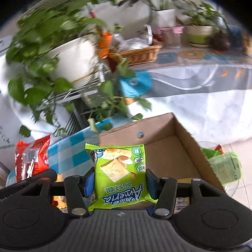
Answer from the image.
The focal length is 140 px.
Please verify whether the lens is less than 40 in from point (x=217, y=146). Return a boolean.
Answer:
True
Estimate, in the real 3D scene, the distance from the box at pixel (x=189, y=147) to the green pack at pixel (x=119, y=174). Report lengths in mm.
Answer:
Approx. 230 mm
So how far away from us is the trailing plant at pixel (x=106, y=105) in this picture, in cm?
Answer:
Approx. 44.0 cm
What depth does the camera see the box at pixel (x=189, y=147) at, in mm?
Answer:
Approx. 298 mm
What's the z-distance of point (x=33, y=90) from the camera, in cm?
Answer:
Approx. 32.0 cm
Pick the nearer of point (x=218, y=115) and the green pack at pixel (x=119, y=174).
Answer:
The green pack at pixel (x=119, y=174)
